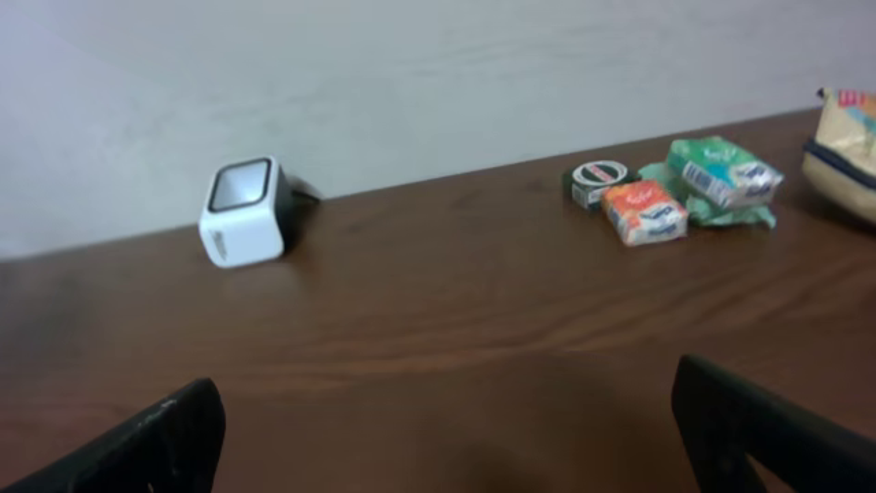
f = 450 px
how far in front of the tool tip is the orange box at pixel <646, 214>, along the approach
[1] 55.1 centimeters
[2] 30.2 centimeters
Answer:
[2]
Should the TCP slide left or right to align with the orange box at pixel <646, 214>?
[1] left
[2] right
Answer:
[2]
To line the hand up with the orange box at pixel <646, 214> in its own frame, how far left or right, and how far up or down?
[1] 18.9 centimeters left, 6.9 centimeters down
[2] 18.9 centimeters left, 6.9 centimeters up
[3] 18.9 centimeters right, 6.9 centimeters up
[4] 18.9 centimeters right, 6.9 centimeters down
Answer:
[4]
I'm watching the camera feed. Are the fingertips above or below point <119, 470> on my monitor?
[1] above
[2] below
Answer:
[1]
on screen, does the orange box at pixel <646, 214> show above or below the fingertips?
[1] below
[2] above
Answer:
[2]
